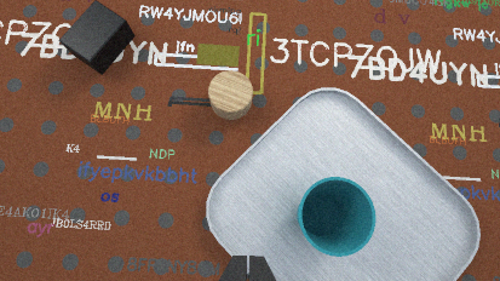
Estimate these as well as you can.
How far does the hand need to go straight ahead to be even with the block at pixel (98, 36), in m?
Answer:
0.255 meters
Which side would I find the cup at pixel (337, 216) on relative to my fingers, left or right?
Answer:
right
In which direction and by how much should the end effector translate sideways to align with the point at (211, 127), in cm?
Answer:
left: 4.5 centimeters
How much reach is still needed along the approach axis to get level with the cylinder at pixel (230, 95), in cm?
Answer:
25.2 centimeters
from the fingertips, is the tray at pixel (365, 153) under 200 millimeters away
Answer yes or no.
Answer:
no
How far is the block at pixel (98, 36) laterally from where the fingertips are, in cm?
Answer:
left: 16.6 centimeters
